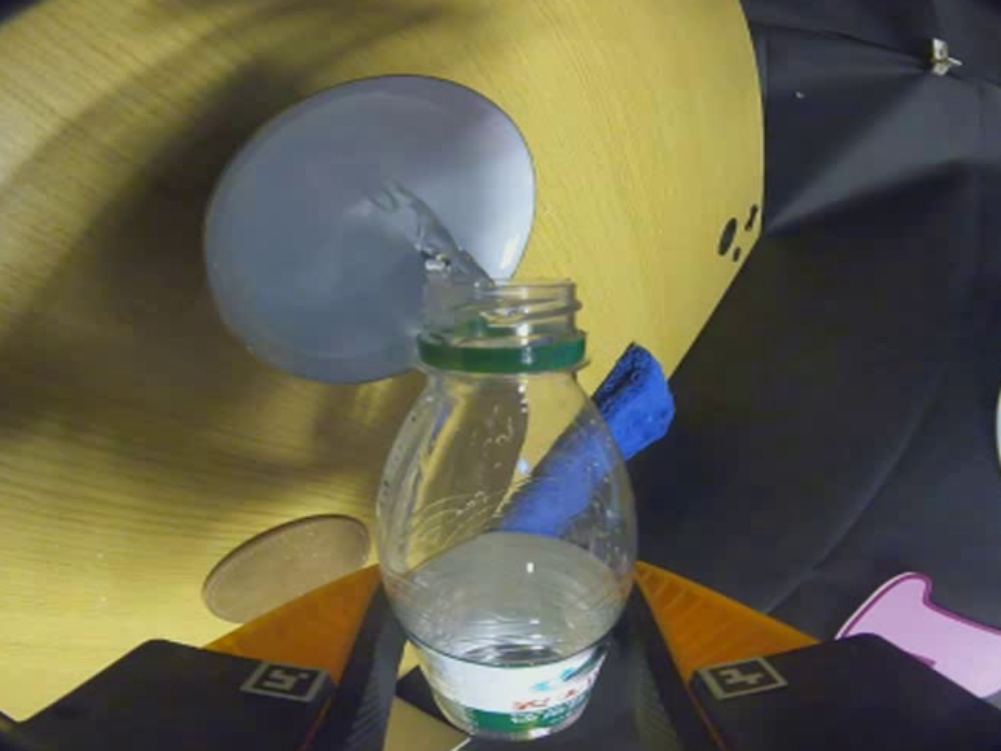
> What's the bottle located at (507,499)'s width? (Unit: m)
About 0.060 m.
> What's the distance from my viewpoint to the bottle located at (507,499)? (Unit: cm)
Approximately 9.5 cm.
